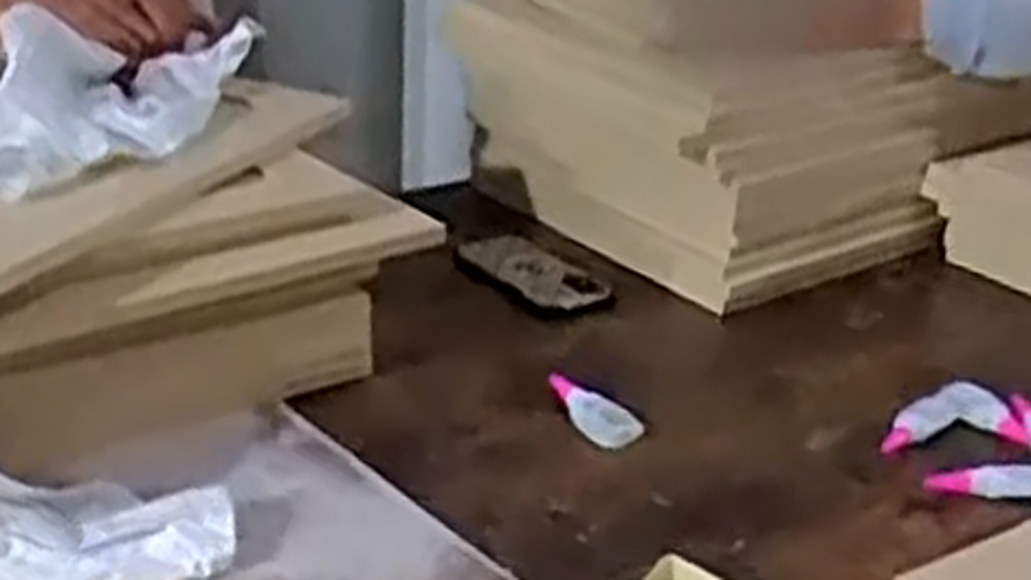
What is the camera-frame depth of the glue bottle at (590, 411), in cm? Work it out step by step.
Edges: (548, 378), (642, 436)
Actual span across the view ≈ 8.4 cm
Apparent span = sqrt((642 - 548)^2 + (436 - 378)^2) = 110 px
Focal length ≈ 1530 px
Depth = focal length * actual span / apparent span = 1530 * 8.4 / 110 = 116.8 cm
